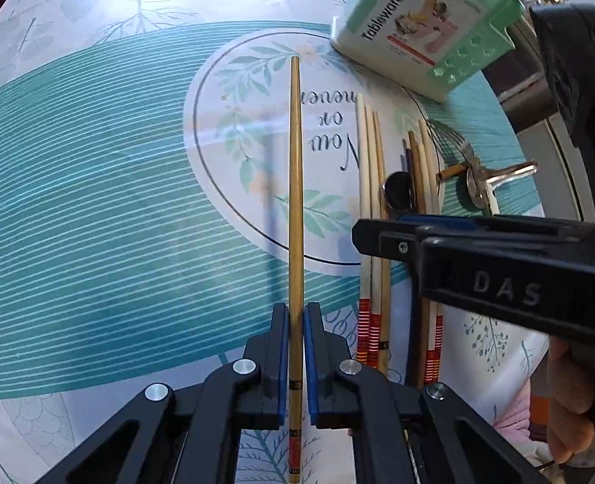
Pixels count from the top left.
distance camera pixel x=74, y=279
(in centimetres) 11.2
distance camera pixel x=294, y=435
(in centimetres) 11.2
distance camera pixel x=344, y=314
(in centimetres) 15.8
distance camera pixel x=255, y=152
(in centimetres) 15.8
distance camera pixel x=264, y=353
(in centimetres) 8.9
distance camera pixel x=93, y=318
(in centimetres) 11.3
